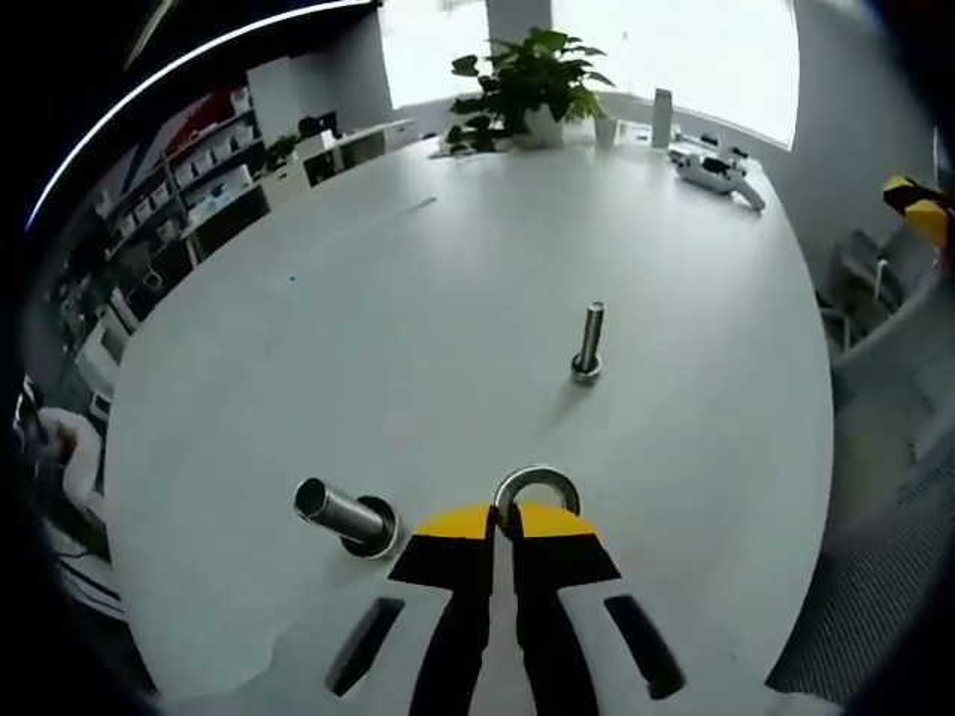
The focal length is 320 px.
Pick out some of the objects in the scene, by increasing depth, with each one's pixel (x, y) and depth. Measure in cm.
1. silver metal bolt: [367, 525]; 12.5 cm
2. silver metal bolt: [587, 364]; 19.0 cm
3. white game controller: [716, 175]; 47.3 cm
4. green potted plant: [279, 151]; 189.0 cm

